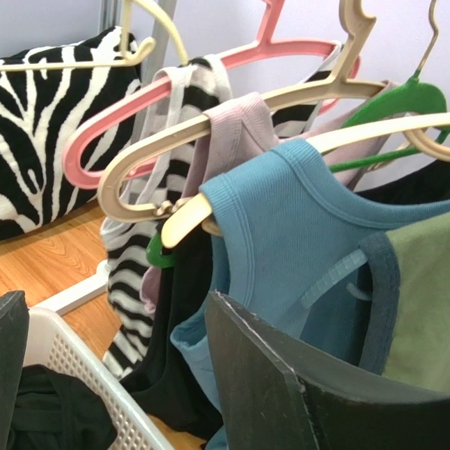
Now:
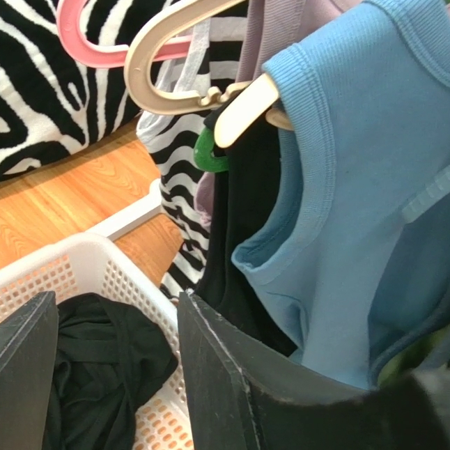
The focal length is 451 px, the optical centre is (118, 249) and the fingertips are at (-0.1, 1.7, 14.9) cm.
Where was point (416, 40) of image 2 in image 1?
[307, 179]
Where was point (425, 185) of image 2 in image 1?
[315, 281]
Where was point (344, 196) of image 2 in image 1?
[261, 288]
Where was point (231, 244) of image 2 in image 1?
[172, 325]
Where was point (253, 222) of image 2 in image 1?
[190, 307]
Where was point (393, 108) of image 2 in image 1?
[294, 224]
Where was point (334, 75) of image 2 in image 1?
[252, 199]
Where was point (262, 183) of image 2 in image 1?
[199, 277]
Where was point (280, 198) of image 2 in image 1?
[212, 287]
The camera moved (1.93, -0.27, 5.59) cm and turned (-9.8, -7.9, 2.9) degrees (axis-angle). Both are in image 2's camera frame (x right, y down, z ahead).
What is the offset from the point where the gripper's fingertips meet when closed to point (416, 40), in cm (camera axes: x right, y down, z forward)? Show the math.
Match in image 1: (307, 179)
Lens distortion: too large to triangulate
Estimated depth ~ 20.5 cm
Right of the camera ~ 13.8 cm
Down from the camera ~ -9.7 cm
Offset = (right, down, depth) - fingertips = (13.8, -9.7, 20.5) - (-0.1, 1.7, 14.9) = (13.9, -11.4, 5.6) cm
Between the fingers? no
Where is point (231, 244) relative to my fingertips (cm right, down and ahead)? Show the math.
Match in image 1: (172, 325)
Lens distortion: small
Without the rotation = (172, 325) rotated by (9.8, 7.9, -2.9) degrees = (237, 244)
Shift in x = 237 - 231 = 6 px, too small to triangulate
Estimated depth ~ 36.1 cm
Right of the camera = (x - centre x) * depth / focal length = (231 - 118) * 36.1 / 451 = 9.0 cm
Down from the camera = (y - centre y) * depth / focal length = (244 - 249) * 36.1 / 451 = -0.4 cm
Offset = (right, down, depth) - fingertips = (9.0, -0.4, 36.1) - (-0.1, 1.7, 14.9) = (9.1, -2.1, 21.2) cm
Between the fingers? no
